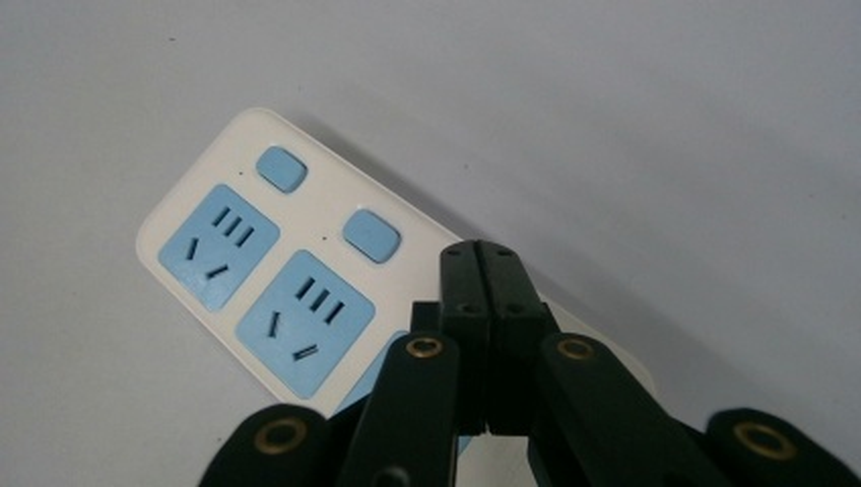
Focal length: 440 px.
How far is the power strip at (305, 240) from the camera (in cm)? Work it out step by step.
True span ≈ 6.8 cm
Edges: (226, 346), (358, 171)
Span in pixels = √((358 − 226)² + (346 − 171)²) = 219 px
Depth = focal length × true span / span in pixels = 440 × 6.8 / 219 = 13.7 cm
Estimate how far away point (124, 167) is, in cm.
20.1
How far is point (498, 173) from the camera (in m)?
0.17
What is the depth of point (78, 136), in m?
0.21
